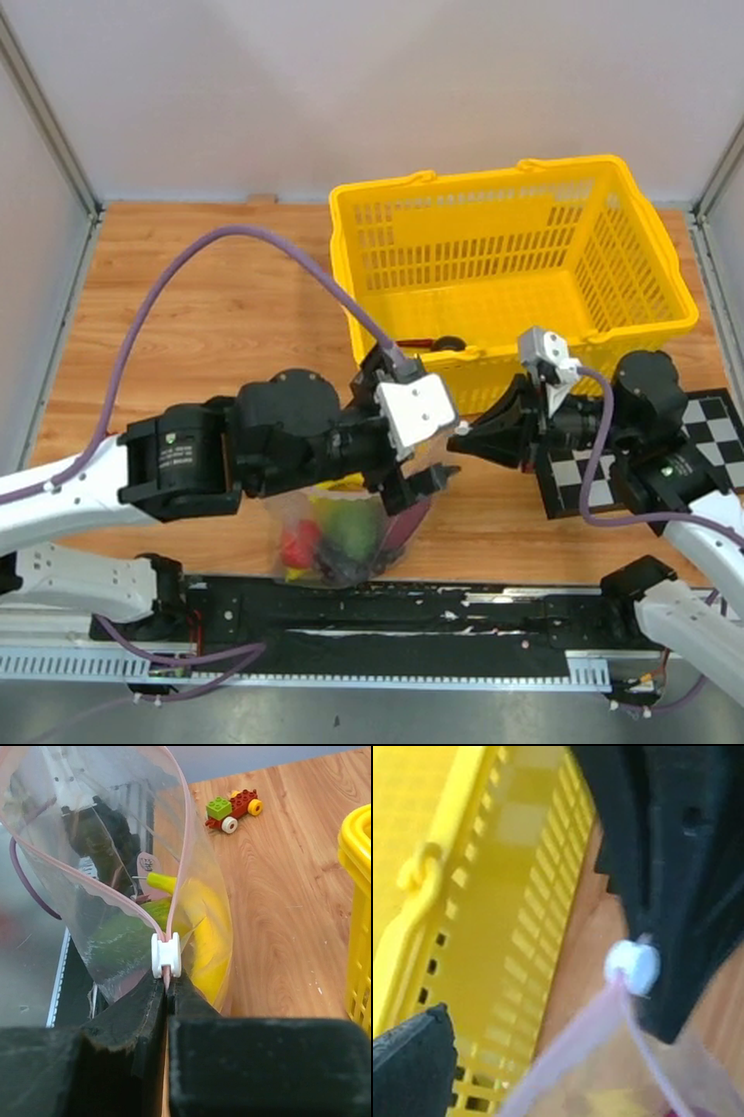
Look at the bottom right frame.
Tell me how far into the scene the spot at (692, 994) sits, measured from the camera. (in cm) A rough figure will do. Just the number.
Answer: 22
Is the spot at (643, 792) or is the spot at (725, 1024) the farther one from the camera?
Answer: spot at (725, 1024)
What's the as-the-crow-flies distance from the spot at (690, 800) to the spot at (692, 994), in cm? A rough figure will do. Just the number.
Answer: 7
